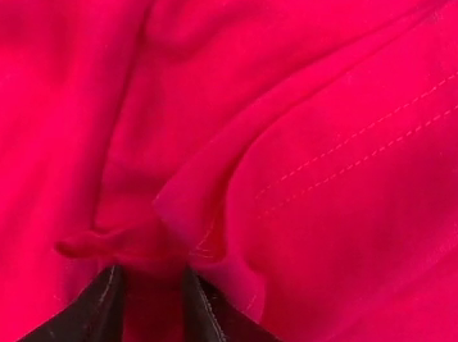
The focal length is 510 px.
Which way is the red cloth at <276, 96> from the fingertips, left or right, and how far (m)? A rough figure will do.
Approximately 0.03 m right.
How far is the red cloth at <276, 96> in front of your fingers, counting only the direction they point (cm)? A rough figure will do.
3 cm more.
